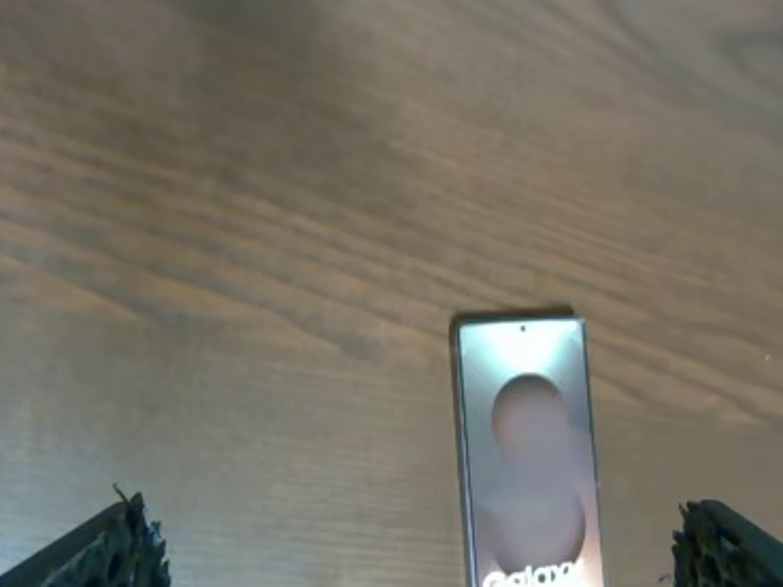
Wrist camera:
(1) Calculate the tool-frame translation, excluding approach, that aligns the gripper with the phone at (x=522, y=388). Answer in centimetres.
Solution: right: 6.0 cm; down: 12.1 cm
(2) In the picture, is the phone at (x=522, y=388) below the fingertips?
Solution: no
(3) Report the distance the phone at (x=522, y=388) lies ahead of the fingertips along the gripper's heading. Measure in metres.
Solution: about 0.224 m
